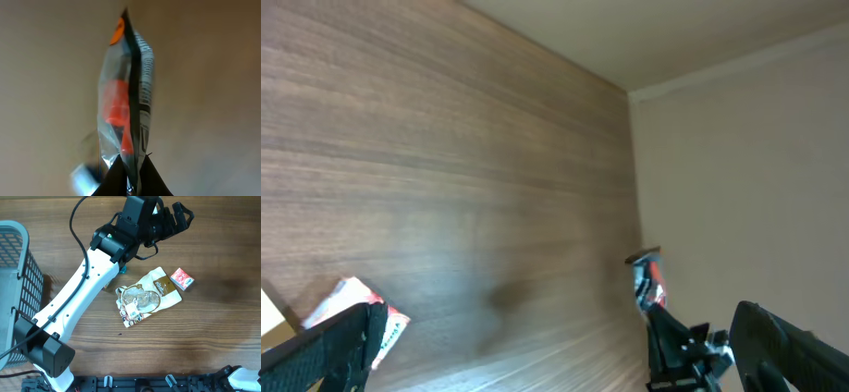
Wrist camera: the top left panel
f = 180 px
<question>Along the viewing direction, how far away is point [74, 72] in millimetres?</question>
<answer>510 millimeters</answer>
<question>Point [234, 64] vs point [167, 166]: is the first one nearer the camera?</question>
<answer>Yep</answer>
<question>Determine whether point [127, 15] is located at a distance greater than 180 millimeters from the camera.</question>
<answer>Yep</answer>
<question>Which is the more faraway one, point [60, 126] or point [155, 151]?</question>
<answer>Point [60, 126]</answer>
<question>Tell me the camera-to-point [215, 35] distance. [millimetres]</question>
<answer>214 millimeters</answer>
